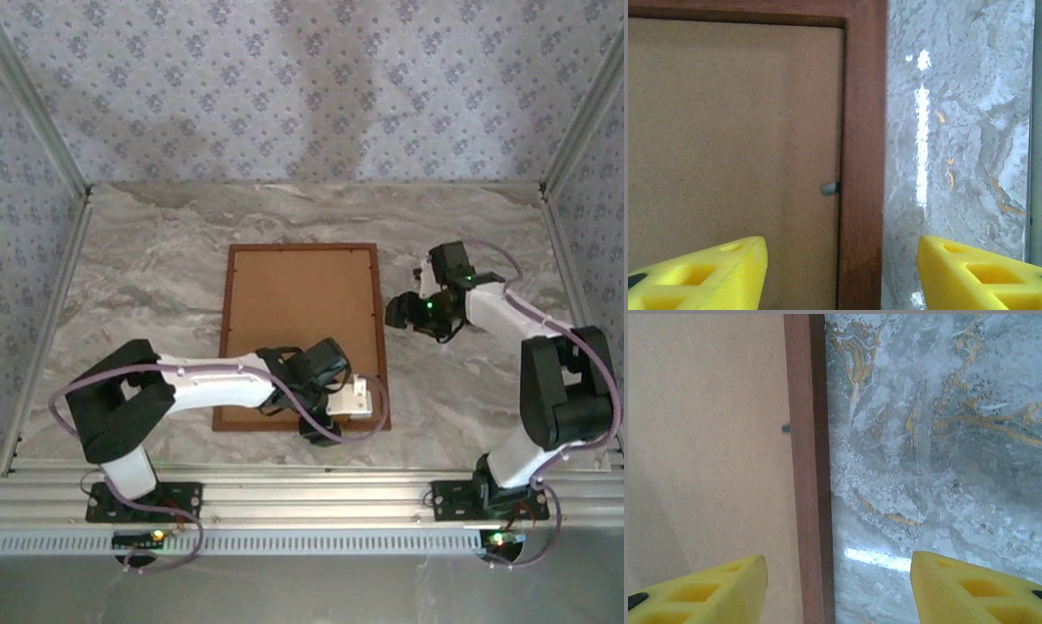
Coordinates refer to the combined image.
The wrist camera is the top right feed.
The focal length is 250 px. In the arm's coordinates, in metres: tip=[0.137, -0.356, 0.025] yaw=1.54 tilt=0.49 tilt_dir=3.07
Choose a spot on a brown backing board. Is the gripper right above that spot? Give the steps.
Brown backing board: pixel (732, 129)
Where the gripper would land: (841, 243)
Offset right in the picture ≈ -0.043 m
Offset up in the picture ≈ 0.046 m
Picture right, in the arm's axes = (cos(yaw), sin(yaw)) = (cos(1.54), sin(1.54)) = (0.031, 1.000)
Picture up, in the arm's axes = (-sin(yaw), cos(yaw)) = (-1.000, 0.031)
Move = offset right × picture right + offset up × picture up = -0.043 × (0.031, 1.000) + 0.046 × (-1.000, 0.031) = (-0.047, -0.042) m
Target = tip + move = (0.137, -0.356) + (-0.047, -0.042) = (0.090, -0.398) m
Length of the move = √((-0.047)² + (-0.042)²) = 0.063 m
Lined up (within 0.02 m)? 0.063 ≥ 0.02, so no
